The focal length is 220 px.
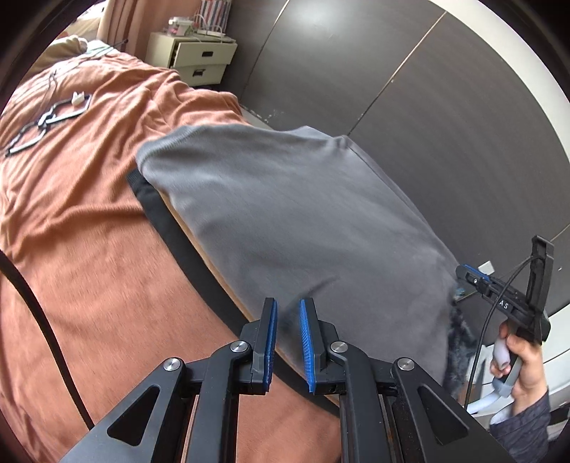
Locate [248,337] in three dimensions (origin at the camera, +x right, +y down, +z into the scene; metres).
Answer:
(-0.016, 0.038, 0.086)

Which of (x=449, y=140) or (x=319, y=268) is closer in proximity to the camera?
(x=319, y=268)

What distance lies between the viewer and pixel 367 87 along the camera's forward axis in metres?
0.728

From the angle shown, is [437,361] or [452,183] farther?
[452,183]

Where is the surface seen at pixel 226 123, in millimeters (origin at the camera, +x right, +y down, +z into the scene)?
(-91, -190, 289)

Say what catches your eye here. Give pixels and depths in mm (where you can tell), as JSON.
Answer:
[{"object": "grey garment", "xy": [292, 228], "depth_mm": 169}, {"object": "dark wardrobe doors", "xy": [427, 118], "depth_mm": 661}, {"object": "cream nightstand", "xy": [194, 57]}, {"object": "black strip", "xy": [167, 228], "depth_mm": 160}, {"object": "rust-orange blanket", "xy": [89, 221]}]

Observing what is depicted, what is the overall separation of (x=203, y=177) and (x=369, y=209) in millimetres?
171

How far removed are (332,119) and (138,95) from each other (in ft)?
2.983

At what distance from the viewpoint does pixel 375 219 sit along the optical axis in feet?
0.719

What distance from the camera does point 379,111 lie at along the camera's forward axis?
2.536 ft

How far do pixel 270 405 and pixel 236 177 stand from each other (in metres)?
0.187

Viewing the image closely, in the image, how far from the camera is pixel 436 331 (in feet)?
0.530

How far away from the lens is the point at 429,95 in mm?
594

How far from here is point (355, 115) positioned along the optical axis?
2.777 feet

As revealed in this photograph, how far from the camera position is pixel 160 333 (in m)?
0.133

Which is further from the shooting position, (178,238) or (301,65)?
(301,65)

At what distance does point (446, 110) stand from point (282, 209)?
0.946 metres

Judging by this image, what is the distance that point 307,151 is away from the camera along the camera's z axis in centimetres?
24.6
